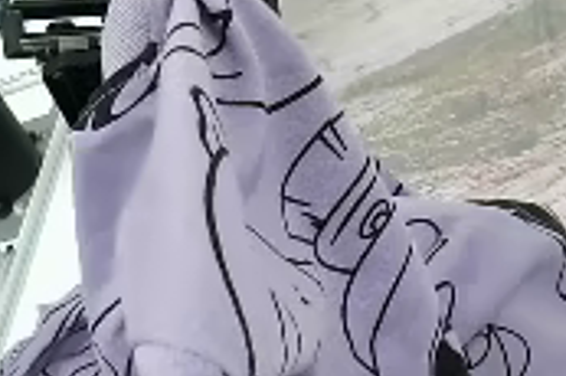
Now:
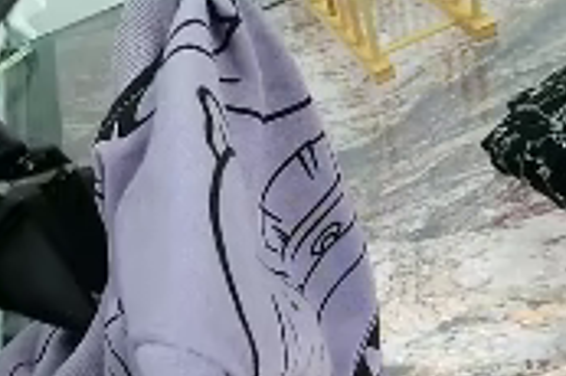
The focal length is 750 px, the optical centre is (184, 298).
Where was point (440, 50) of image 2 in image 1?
out of view
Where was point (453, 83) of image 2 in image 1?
out of view
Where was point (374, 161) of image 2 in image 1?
out of view
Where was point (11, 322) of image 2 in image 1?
hidden
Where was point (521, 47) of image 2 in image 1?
out of view
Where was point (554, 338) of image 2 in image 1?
out of view
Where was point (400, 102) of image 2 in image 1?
out of view
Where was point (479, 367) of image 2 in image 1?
out of view
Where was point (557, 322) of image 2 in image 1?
out of view
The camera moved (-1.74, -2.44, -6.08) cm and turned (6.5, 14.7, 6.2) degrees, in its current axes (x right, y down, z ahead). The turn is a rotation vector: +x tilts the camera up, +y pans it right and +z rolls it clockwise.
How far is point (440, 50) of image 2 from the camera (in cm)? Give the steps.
Same point in image 1: out of view, so can't triangulate
Depth by eye ≈ 74.6 cm
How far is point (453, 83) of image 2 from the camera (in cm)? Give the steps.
Same point in image 1: out of view, so can't triangulate
Depth by eye ≈ 70.1 cm
